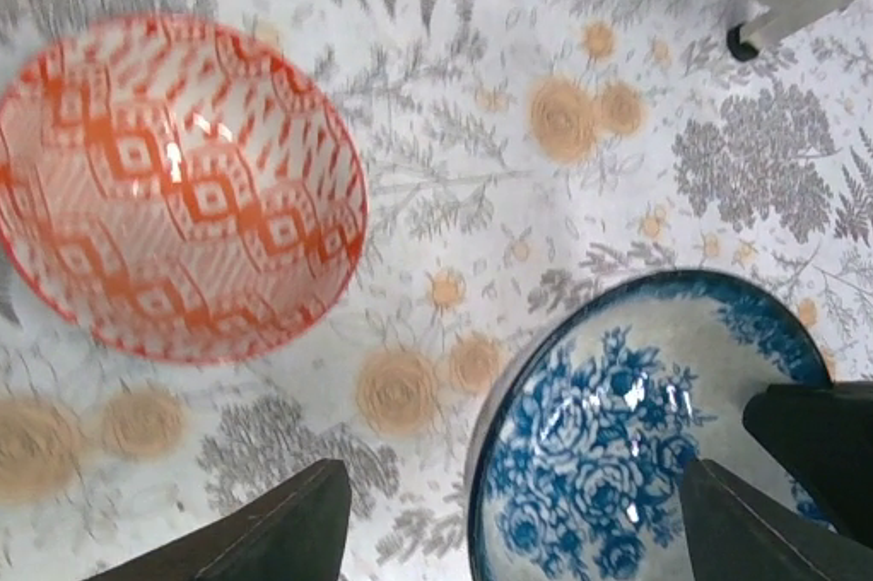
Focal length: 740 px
fingertips to the orange-red bowl at pixel (x=176, y=185)	21 centimeters
